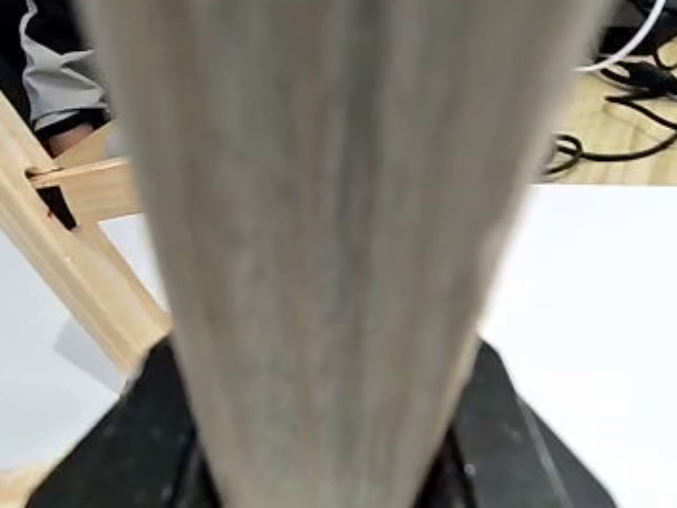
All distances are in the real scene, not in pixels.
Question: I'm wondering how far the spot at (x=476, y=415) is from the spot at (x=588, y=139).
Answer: 43.4cm

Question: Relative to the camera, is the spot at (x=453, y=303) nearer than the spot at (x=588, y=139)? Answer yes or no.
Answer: yes

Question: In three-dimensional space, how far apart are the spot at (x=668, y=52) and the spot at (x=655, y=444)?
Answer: 43.2cm

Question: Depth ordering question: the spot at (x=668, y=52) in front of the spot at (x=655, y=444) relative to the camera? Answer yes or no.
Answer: no

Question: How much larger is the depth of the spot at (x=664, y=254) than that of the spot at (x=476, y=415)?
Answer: 25.6cm

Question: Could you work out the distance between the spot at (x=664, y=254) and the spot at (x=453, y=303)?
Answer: 31.6cm

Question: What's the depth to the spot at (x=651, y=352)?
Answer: 27.1cm

